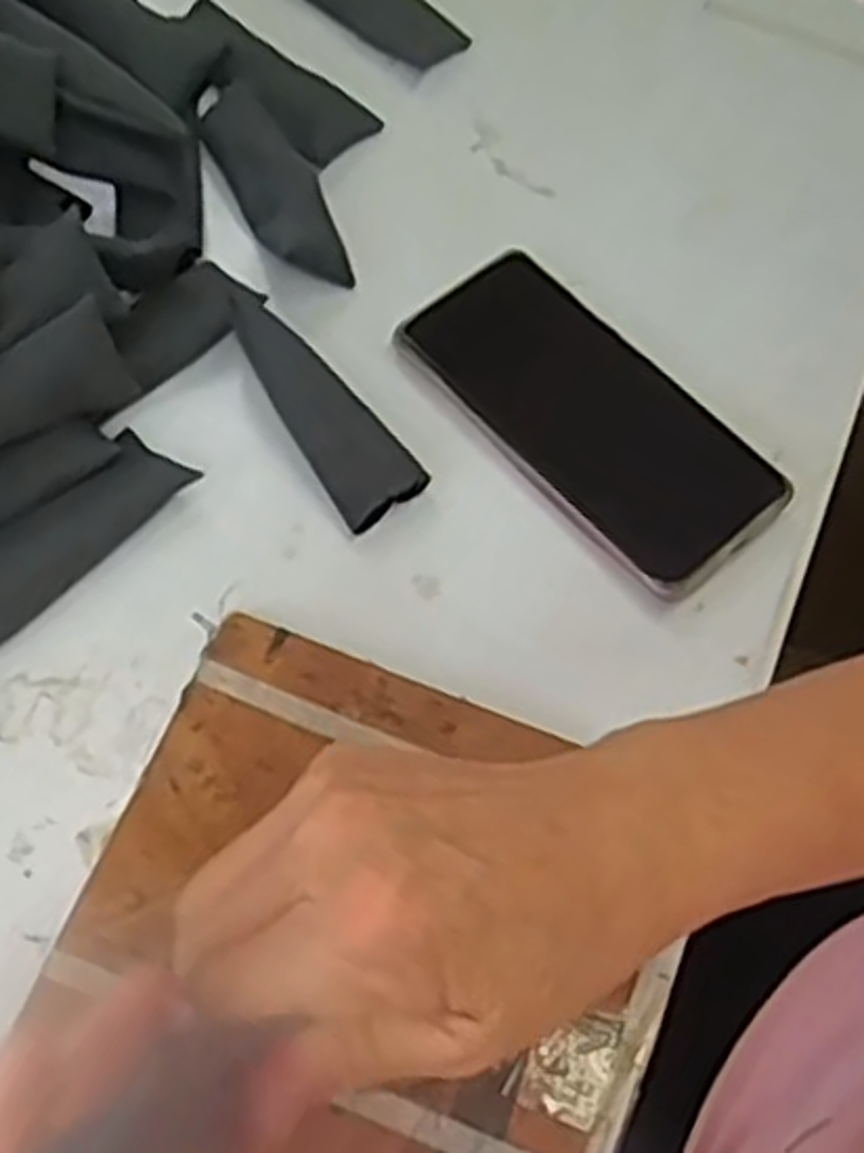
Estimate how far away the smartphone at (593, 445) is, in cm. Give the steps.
Opposite edges: (448, 291), (735, 553)
Real span across the line of sight: about 15.7 cm
Span in the image = sqrt((735 - 448)^2 + (553 - 291)^2) = 389 px
Focal length: about 1240 px
Depth = focal length * real span / span in the image = 1240 * 15.7 / 389 = 50.0 cm
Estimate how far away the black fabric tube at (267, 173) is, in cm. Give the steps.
Opposite edges: (233, 84), (344, 287)
Real span across the line of sight: about 10.0 cm
Span in the image = sqrt((344 - 233)^2 + (287 - 84)^2) = 231 px
Depth = focal length * real span / span in the image = 1240 * 10.0 / 231 = 53.7 cm
